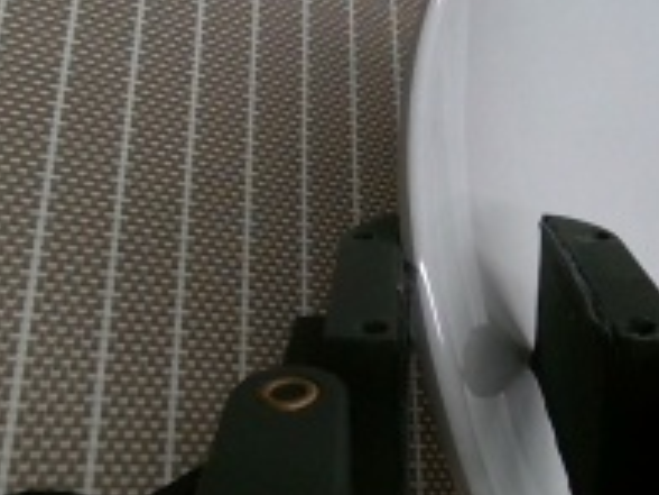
* **pixel (583, 351)/pixel (519, 62) closer to camera:** pixel (583, 351)
* **pixel (156, 203) depth value:** 14.8cm
* **pixel (556, 166) depth value:** 14.9cm
* **pixel (321, 193) depth estimate:** 16.5cm
* **sensor-to-pixel (620, 180) distance:** 16.3cm
